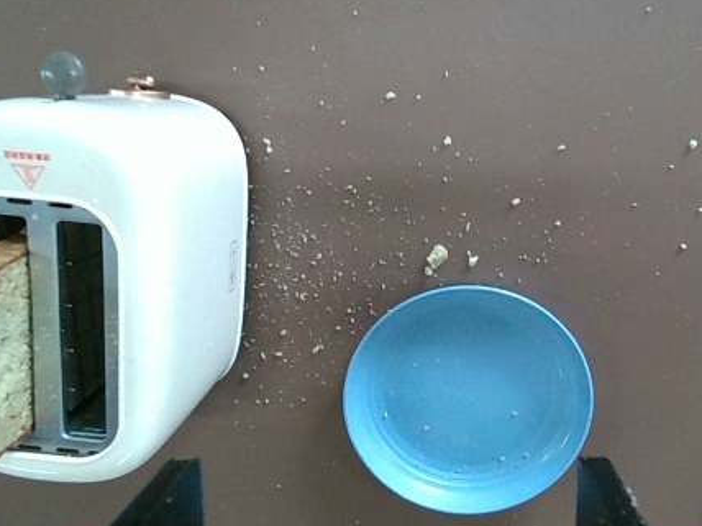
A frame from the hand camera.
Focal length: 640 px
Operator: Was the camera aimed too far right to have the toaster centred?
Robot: yes
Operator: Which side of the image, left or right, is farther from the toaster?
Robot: right
